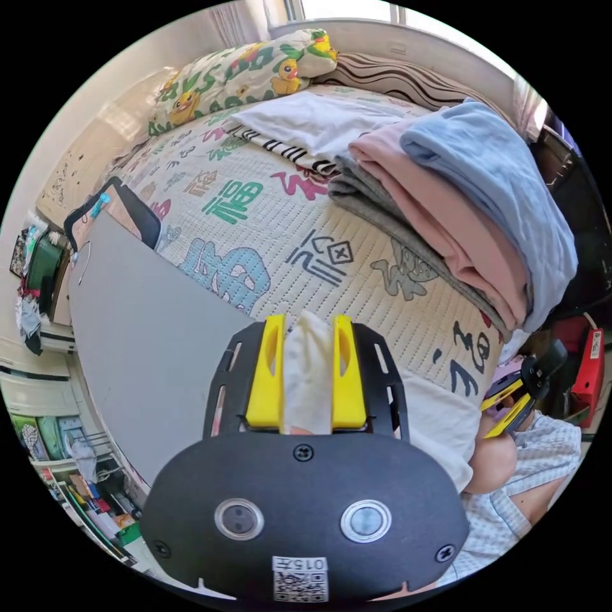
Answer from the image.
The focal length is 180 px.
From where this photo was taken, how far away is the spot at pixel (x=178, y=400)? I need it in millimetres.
210 mm.
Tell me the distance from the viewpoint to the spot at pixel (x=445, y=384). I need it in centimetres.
I'd say 19.4 cm.
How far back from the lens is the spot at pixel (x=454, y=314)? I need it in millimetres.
Estimated at 214 mm.
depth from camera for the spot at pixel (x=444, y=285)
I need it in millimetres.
Maybe 224 mm.
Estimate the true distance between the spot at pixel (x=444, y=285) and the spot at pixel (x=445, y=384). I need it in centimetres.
It comes to 14.6 cm.
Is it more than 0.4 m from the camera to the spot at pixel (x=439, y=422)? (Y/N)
N
